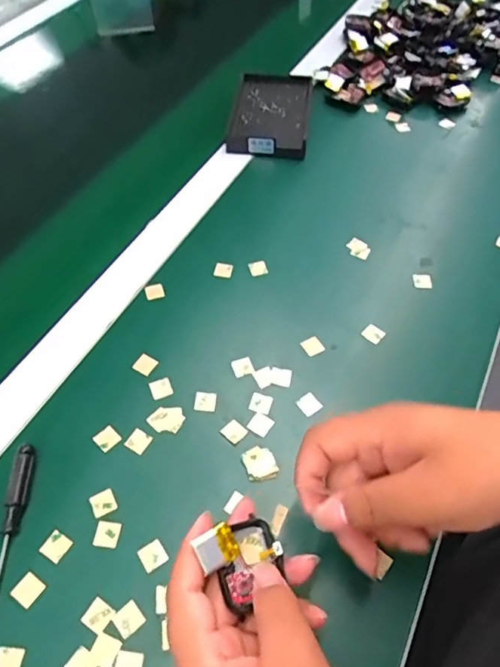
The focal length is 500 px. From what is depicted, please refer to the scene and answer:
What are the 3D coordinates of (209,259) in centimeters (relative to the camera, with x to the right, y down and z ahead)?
(-3.9, -7.1, 47.6)

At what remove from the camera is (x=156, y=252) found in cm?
47.0

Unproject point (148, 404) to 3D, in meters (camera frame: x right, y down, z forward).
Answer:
(-0.079, 0.055, 0.385)

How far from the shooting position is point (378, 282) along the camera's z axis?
0.461m

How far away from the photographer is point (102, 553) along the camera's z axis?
12.81 inches

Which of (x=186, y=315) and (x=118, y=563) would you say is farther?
(x=186, y=315)

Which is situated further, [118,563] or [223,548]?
[118,563]

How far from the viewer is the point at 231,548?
0.262 m

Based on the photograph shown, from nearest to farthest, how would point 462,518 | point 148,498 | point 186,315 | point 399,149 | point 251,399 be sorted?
point 462,518 < point 148,498 < point 251,399 < point 186,315 < point 399,149

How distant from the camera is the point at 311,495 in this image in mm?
276

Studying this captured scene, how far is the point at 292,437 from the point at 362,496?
0.366ft

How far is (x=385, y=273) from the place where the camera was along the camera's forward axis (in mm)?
468

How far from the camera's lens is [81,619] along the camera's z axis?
0.303 m

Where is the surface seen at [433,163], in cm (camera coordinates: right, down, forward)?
(20.8, -19.3, 56.5)

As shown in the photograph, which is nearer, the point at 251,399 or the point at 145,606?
the point at 145,606

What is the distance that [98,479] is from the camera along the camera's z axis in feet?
1.155

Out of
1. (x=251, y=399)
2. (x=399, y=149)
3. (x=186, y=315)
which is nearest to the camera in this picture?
(x=251, y=399)

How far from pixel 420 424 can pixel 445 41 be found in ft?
1.995

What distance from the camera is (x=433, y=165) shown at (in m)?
0.564

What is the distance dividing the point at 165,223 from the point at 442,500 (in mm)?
360

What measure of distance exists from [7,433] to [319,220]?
1.108ft

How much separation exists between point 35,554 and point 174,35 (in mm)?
1454

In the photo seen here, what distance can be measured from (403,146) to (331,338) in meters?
0.285
